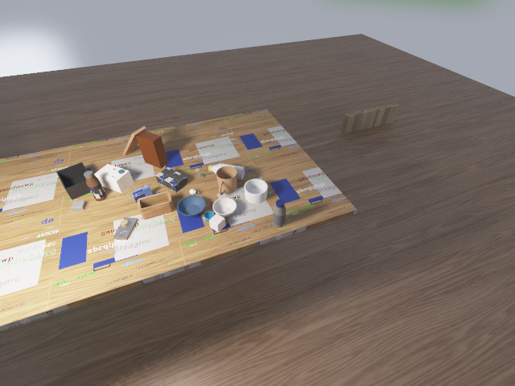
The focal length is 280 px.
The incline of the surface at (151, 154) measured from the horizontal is 90 deg.
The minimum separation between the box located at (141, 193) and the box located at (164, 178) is 60 millimeters.
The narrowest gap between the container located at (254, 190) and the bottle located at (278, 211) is 98 millimeters.
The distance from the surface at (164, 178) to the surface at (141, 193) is 113 millimeters.
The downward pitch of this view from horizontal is 44 deg.
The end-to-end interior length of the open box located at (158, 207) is 103 millimeters.
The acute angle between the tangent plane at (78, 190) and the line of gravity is 0 deg.
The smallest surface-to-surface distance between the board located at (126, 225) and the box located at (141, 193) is 84 millimeters.
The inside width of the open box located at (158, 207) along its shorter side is 49 millimeters.
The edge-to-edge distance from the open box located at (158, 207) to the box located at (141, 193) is 43 millimeters.
